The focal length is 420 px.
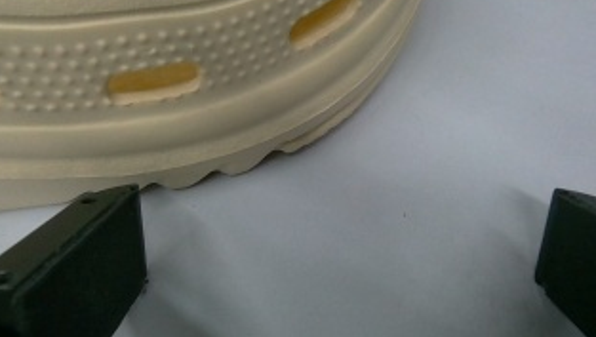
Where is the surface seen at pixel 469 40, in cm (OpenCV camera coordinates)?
(5.4, -4.1, 13.1)

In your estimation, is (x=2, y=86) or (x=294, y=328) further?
(x=294, y=328)

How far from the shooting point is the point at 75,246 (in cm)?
6.1

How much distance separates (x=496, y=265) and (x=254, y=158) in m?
0.064

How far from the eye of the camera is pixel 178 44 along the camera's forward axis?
7.5 cm

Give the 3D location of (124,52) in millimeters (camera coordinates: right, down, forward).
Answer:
(-31, -21, 73)

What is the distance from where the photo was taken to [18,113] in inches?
3.03

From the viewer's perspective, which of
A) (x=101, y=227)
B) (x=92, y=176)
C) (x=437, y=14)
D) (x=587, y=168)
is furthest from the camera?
(x=437, y=14)

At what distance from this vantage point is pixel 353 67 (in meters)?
0.100

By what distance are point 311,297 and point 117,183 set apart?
0.050 m

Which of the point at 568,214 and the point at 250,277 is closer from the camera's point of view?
the point at 568,214

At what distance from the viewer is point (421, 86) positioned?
0.404 feet

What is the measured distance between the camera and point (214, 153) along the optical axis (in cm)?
9.5

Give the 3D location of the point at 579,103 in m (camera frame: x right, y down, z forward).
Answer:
(0.082, -0.019, 0.120)

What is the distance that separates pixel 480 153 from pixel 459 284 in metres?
0.037

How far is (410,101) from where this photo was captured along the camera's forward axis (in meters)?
0.120

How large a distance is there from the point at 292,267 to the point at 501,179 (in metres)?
0.060

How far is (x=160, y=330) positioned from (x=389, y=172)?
6.8 cm

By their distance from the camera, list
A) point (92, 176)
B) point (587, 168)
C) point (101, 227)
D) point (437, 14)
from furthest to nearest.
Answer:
point (437, 14), point (587, 168), point (92, 176), point (101, 227)

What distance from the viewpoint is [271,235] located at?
10.3cm

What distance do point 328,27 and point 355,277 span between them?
57 millimetres

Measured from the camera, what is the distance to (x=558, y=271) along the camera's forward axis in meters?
0.078

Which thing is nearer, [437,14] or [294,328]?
[294,328]
